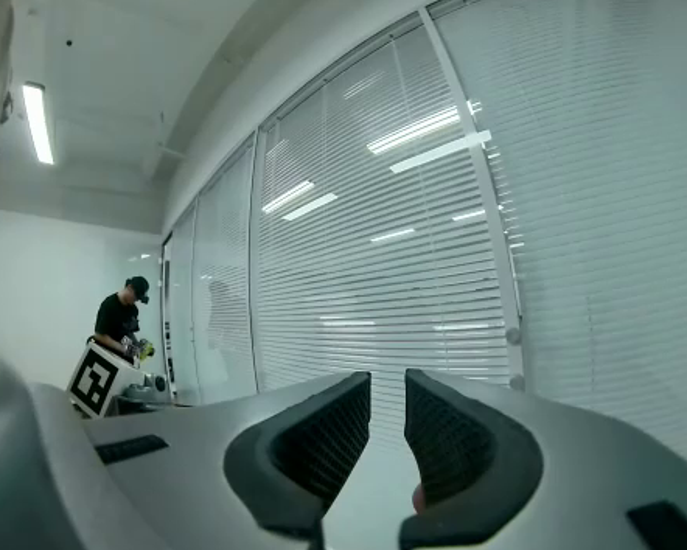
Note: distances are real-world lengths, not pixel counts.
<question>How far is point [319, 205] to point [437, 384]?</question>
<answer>0.857 meters.</answer>
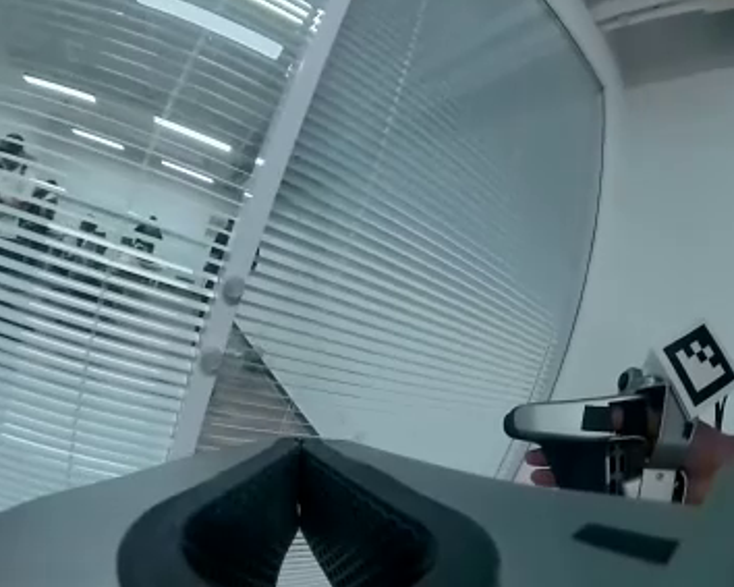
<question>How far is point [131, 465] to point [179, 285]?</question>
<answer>0.293 meters.</answer>
